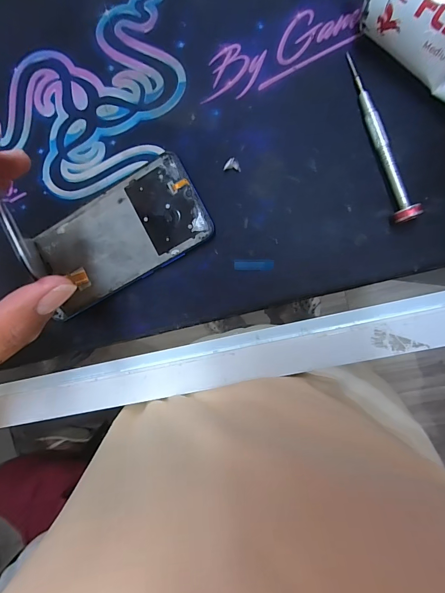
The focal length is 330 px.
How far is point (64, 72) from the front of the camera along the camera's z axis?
0.267 meters

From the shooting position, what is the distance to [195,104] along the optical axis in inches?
9.96

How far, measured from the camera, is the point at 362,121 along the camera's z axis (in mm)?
235

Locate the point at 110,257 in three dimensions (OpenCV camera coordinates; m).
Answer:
(-0.090, -0.031, 0.267)

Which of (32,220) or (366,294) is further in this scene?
(366,294)

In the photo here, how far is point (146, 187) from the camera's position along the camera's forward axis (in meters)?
0.258

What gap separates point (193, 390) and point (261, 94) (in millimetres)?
233

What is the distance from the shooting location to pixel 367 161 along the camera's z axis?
23.7cm

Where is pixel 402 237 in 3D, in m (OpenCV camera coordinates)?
(0.127, -0.042, 0.236)

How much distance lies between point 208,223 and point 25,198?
0.160 m

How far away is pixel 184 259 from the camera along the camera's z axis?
260 millimetres

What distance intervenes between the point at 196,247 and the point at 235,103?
11.0cm

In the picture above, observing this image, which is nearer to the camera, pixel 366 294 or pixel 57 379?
pixel 57 379

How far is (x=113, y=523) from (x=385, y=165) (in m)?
0.270

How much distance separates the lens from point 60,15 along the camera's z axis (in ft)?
0.873

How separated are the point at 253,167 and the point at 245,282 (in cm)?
8.7

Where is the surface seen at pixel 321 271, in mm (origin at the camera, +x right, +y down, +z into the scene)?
(74, -18, 248)

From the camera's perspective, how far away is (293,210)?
24.8 centimetres

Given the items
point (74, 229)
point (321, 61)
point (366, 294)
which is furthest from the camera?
point (366, 294)

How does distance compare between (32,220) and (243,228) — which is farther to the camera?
(32,220)

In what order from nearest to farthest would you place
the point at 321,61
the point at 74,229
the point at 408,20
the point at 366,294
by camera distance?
the point at 408,20
the point at 321,61
the point at 74,229
the point at 366,294

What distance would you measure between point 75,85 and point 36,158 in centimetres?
6.6

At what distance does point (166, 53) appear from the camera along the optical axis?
254 mm
